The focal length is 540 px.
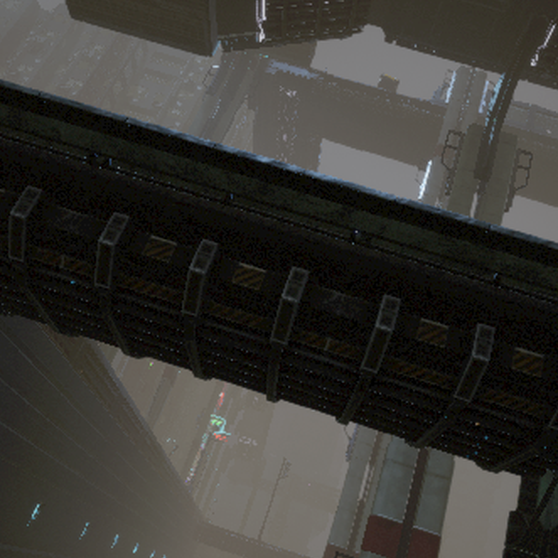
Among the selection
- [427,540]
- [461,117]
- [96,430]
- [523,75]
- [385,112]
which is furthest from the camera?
[385,112]

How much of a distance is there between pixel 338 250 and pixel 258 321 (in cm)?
149

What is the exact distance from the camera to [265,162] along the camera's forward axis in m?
7.47

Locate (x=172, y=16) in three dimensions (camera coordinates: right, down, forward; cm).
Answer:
(-406, -983, 2302)

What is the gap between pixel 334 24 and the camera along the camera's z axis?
74.6 feet

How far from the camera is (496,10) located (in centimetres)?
2246

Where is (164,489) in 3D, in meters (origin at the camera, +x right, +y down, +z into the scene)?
(-8.10, 15.00, 36.30)

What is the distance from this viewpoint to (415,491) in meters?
15.6

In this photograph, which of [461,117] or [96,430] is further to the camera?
[461,117]

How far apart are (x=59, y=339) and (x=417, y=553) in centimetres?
1351

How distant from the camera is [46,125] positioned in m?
8.48

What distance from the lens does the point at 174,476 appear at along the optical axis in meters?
40.7

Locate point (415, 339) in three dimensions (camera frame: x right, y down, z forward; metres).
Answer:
(1.88, 0.87, 7.32)

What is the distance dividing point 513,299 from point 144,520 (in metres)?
32.2

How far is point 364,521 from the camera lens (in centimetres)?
2481

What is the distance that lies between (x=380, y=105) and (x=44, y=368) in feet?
110

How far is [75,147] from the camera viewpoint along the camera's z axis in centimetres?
868

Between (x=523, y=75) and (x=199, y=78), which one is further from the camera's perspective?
(x=199, y=78)

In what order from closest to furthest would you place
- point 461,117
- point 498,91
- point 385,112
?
point 498,91 → point 461,117 → point 385,112

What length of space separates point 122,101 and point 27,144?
62147 millimetres

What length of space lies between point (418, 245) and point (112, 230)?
4.35 m

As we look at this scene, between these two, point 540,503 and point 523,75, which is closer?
point 540,503

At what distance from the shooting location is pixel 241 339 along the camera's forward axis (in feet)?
26.0
